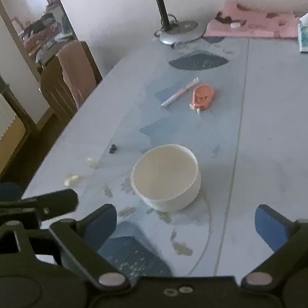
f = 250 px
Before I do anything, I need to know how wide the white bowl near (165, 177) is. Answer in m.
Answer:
~0.113 metres
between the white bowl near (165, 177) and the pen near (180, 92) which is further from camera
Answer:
The pen
